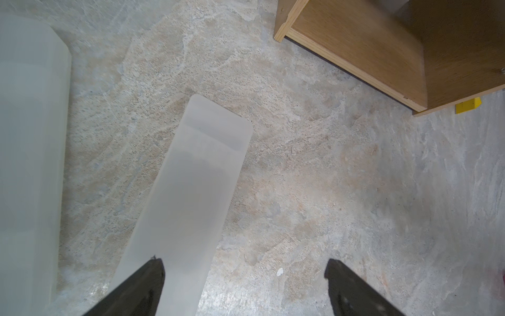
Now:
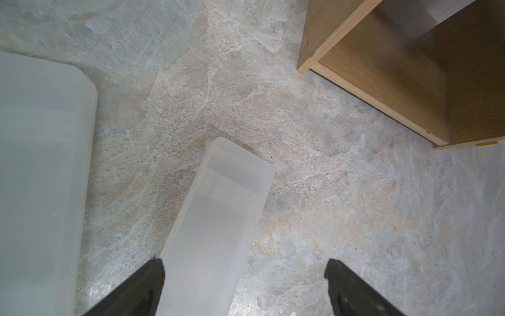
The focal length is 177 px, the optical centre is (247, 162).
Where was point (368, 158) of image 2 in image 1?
[349, 124]
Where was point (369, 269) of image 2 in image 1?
[355, 228]
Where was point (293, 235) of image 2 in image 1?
[277, 195]
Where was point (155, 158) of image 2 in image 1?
[133, 119]
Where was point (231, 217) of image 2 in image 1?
[211, 171]
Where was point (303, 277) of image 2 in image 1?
[289, 235]
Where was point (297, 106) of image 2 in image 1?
[275, 73]
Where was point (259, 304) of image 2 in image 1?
[245, 260]
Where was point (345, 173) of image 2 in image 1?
[326, 137]
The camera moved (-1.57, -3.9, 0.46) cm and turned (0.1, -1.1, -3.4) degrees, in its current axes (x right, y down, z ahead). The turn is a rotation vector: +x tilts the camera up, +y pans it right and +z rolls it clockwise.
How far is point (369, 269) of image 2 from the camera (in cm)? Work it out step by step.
Match in image 1: (355, 228)
Lens distortion: small, but non-square pixels can throw off triangulation
Depth by eye ≈ 23.4 cm
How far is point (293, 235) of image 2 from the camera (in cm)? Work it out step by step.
Match in image 1: (277, 195)
Lens distortion: small, but non-square pixels can throw off triangulation
Depth by eye ≈ 20.1 cm
